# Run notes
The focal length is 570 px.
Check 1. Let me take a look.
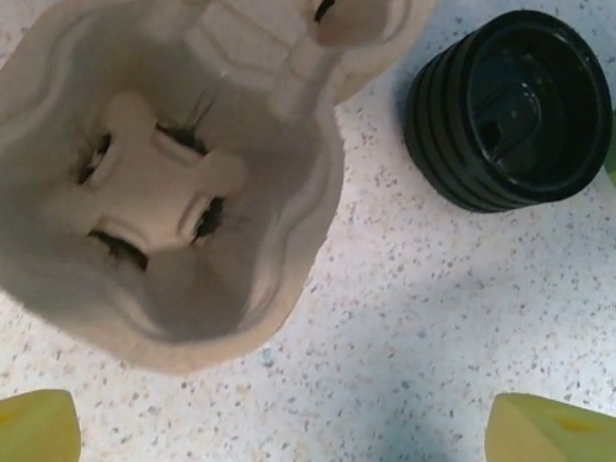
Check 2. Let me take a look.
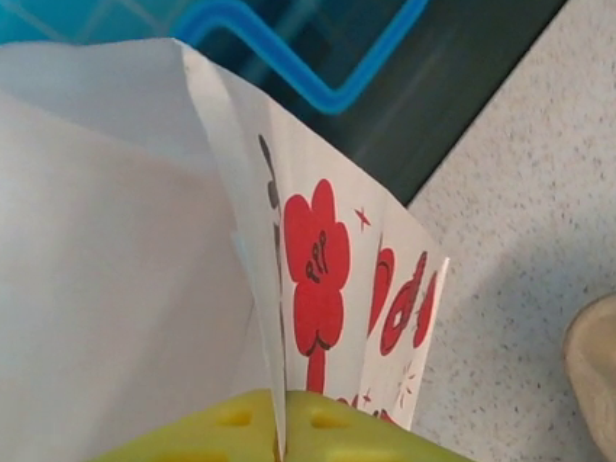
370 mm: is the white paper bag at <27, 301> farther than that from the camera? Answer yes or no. No.
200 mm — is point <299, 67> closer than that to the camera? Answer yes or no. No.
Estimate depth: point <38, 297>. About 208 mm.
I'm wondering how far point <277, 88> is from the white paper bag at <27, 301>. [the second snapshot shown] About 233 mm.
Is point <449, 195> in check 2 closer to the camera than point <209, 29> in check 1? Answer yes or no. No.
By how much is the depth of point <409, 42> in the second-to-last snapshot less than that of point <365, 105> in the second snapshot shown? 243 mm.
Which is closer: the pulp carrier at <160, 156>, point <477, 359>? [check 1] The pulp carrier at <160, 156>.
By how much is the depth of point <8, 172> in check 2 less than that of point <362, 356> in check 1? 91 mm.
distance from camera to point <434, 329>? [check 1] About 297 mm.
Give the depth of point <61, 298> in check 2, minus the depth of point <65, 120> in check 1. 43 mm.
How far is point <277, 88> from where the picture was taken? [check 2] About 386 mm.
